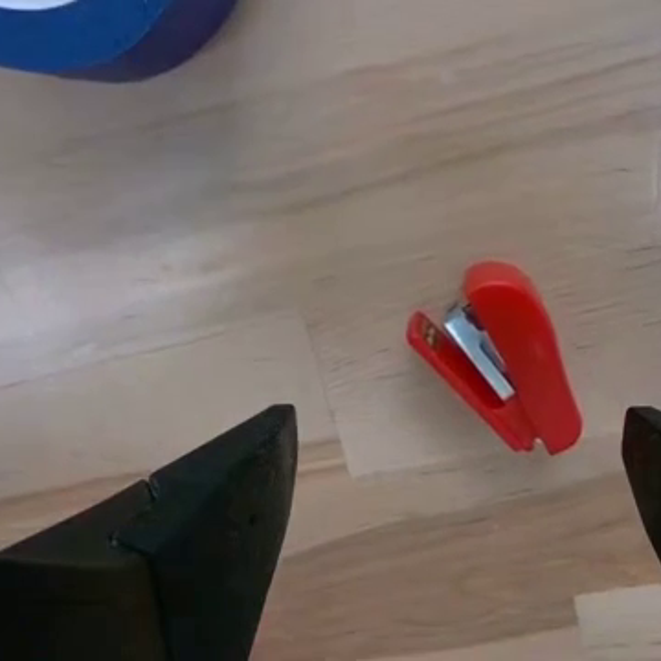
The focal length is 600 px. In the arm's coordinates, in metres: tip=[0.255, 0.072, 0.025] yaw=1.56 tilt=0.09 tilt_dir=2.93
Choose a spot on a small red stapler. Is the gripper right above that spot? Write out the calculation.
Small red stapler: at (494, 355)
Spot straight below the gripper: (447, 387)
Offset right in the picture ≈ 0.008 m
Offset up in the picture ≈ 0.013 m
Picture right, in the arm's axes = (cos(yaw), sin(yaw)) = (cos(1.56), sin(1.56)) = (0.011, 1.000)
Picture up, in the arm's axes = (-sin(yaw), cos(yaw)) = (-1.000, 0.011)
Move = offset right × picture right + offset up × picture up = 0.008 × (0.011, 1.000) + 0.013 × (-1.000, 0.011) = (-0.013, 0.008) m
Goal = tip + move = (0.255, 0.072) + (-0.013, 0.008) = (0.242, 0.080) m
Distance to move = √((-0.013)² + 0.008²) = 0.015 m
Lined up (within 0.02 m)? 0.015 < 0.02, so yes
